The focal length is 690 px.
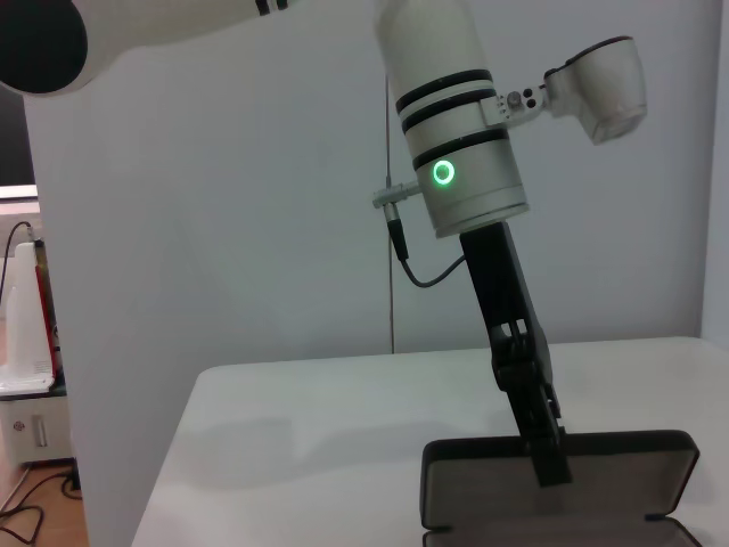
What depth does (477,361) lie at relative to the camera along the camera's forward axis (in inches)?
31.15

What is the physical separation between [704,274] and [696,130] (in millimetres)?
175

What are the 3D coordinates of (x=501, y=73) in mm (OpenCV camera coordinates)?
(145, -226, 777)

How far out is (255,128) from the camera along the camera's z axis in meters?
0.766

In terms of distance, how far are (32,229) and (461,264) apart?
176.9cm

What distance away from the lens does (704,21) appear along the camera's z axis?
782mm

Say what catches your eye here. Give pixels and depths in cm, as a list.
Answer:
- case (604, 484): 41.7 cm

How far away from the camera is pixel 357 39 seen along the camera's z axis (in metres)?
0.756

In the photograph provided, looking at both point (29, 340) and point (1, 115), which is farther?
point (1, 115)

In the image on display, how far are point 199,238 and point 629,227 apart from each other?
507mm

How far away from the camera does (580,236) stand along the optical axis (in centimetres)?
82.9

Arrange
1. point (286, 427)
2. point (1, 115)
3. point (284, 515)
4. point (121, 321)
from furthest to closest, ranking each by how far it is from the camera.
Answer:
point (1, 115)
point (121, 321)
point (286, 427)
point (284, 515)

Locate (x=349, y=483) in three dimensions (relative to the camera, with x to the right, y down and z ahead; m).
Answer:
(-0.018, 0.159, 0.530)

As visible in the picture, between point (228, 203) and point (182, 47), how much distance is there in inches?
6.73

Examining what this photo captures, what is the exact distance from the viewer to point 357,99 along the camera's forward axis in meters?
0.768

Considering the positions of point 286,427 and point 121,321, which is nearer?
point 286,427

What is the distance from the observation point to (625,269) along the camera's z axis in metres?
0.845

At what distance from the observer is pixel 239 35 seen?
2.446ft
